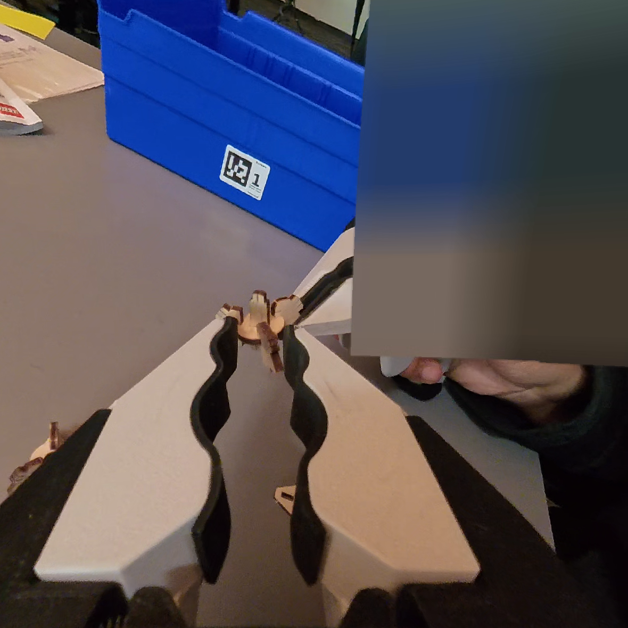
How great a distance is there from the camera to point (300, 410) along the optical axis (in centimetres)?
10.8

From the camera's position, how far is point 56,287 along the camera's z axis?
238 millimetres

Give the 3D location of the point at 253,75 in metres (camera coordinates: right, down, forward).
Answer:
(-0.047, -0.161, 0.324)

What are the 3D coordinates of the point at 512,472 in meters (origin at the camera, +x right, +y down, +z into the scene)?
(0.125, 0.106, 0.279)

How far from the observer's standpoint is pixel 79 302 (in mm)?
236

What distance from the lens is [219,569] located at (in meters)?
0.139

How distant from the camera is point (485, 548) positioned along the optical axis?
6.6 cm

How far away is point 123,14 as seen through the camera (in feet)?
1.204

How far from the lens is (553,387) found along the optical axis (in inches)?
10.50

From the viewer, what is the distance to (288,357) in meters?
0.128

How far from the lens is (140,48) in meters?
0.340
